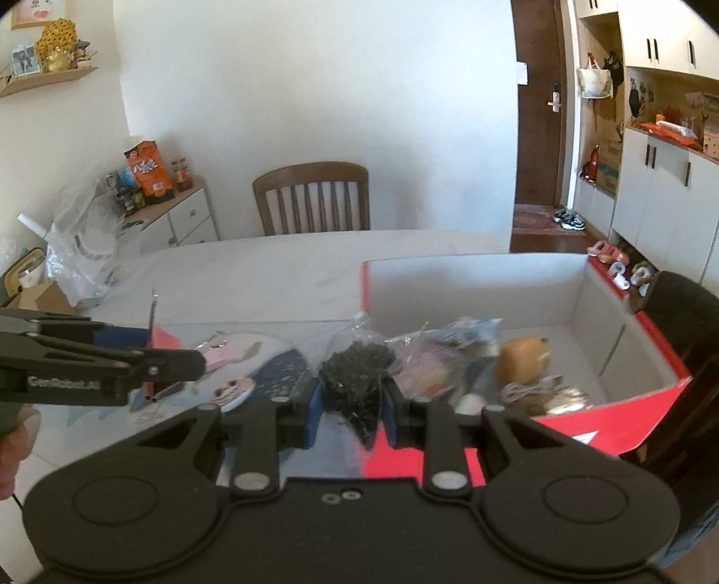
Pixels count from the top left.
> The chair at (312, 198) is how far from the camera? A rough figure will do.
About 1296 mm.
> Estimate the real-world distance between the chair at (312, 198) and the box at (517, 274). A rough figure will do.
About 1084 mm.
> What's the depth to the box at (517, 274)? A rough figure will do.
About 353 mm.
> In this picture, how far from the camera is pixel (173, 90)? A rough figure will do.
About 1018 mm.
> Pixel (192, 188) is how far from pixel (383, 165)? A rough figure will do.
About 786 mm.
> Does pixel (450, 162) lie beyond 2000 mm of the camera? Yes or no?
No.
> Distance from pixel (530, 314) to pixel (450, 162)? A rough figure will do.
About 981 mm.
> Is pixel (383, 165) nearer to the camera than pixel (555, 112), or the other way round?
Pixel (383, 165).
